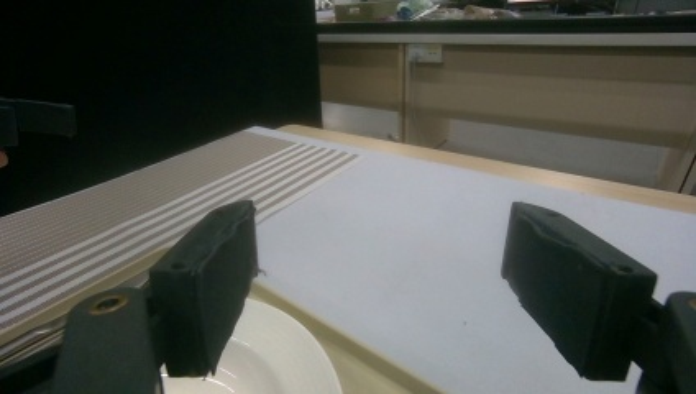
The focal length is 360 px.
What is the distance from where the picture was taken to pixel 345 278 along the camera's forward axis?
324 mm

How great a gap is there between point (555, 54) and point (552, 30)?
12.3 cm

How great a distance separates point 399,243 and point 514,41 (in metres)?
1.192

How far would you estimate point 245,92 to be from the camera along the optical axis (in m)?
0.882

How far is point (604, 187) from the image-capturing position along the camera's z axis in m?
0.453

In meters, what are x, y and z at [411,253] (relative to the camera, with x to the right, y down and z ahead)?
(0.062, 0.056, 0.349)

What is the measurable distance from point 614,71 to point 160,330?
1571mm

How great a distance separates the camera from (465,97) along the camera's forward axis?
150.4cm

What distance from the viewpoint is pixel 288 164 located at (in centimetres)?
55.8

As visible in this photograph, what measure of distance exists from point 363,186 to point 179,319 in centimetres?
42.0

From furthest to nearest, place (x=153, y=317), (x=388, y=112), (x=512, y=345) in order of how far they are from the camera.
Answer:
(x=388, y=112)
(x=512, y=345)
(x=153, y=317)

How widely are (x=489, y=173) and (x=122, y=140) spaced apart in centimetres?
63.5

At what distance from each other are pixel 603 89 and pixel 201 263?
5.157 feet

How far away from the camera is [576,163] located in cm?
142.3

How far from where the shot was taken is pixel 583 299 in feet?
0.220

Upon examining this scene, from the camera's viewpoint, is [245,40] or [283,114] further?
[283,114]

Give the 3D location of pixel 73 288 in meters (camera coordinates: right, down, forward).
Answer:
(-0.257, 0.086, 0.332)

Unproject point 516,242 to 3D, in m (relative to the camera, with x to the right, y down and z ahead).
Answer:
(0.042, 0.011, 0.088)

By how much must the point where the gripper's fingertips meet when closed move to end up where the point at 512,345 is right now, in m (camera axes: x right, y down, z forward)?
(0.108, 0.099, 0.138)

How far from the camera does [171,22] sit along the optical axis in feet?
2.260

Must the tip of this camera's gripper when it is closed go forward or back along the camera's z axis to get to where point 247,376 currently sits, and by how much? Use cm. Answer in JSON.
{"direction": "forward", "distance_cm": 11.3}

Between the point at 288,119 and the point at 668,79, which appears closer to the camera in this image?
the point at 288,119

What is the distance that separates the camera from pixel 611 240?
34.6 cm

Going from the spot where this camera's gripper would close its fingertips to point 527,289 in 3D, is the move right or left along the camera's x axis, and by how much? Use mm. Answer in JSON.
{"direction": "right", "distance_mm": 35}

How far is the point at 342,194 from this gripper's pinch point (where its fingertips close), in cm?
35.1

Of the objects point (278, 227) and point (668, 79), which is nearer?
point (278, 227)

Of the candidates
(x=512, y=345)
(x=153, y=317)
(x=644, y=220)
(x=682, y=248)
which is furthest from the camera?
(x=644, y=220)
